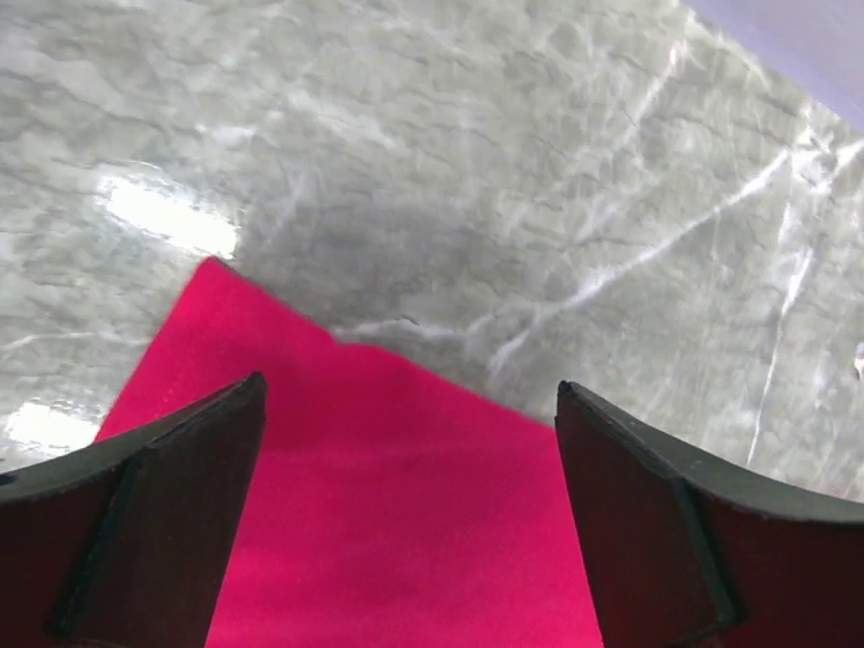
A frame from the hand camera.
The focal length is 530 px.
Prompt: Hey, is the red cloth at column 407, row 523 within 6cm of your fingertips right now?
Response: no

